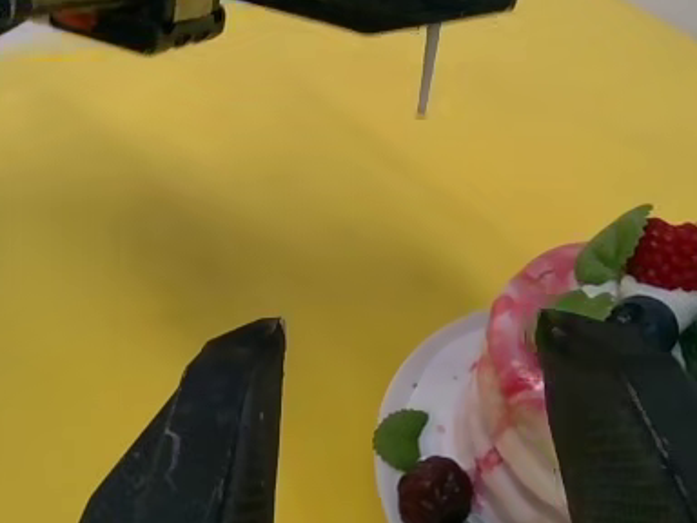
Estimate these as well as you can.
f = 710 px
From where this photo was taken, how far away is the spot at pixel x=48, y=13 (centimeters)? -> 13.2
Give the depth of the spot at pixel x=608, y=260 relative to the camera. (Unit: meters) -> 0.166
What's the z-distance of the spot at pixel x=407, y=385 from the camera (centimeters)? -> 21.7
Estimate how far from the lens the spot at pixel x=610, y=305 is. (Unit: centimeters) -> 15.2
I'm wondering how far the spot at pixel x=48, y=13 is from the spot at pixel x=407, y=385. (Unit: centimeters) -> 14.1
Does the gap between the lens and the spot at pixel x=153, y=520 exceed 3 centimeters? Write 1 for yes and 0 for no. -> 1
